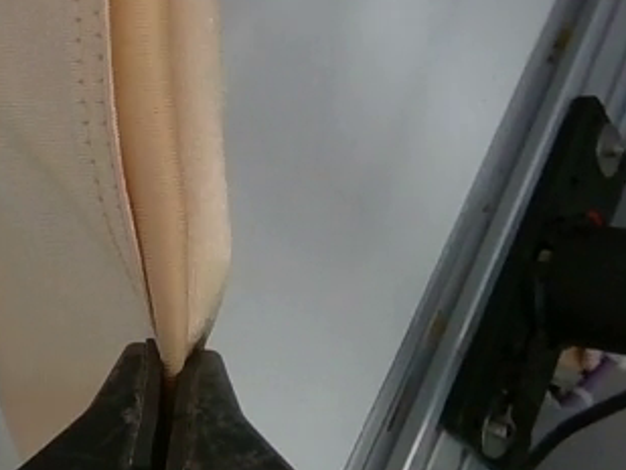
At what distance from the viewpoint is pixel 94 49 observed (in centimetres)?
12.4

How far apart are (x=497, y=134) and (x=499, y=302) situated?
8.1 cm

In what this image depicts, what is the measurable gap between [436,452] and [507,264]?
9.8cm

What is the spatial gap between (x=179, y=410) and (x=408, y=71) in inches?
10.23

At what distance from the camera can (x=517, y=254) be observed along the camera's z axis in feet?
1.335

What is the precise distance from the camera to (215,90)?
0.442ft

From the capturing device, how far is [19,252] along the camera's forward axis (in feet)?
0.479

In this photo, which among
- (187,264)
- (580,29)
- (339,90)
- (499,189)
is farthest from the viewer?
(580,29)

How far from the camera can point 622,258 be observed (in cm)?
38.7

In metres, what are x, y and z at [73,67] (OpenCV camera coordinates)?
(-0.039, -0.027, 0.127)

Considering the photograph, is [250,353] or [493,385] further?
[493,385]

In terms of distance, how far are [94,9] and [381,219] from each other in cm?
22.5

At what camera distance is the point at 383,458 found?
13.90 inches

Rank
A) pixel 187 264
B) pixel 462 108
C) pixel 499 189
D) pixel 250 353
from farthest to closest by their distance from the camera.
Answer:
pixel 499 189 → pixel 462 108 → pixel 250 353 → pixel 187 264

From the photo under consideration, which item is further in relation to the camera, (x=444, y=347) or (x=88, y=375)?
(x=444, y=347)

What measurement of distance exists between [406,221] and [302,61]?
9.1 cm

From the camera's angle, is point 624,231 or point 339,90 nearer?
point 339,90

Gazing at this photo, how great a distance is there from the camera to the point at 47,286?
0.478ft

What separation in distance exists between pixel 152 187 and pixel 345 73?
196 millimetres

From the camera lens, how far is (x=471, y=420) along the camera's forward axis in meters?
0.388

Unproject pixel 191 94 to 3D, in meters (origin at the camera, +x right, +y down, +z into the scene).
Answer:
(-0.020, -0.023, 0.130)

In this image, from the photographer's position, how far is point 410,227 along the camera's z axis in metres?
0.352

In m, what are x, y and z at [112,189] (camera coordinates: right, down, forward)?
(-0.033, -0.008, 0.130)
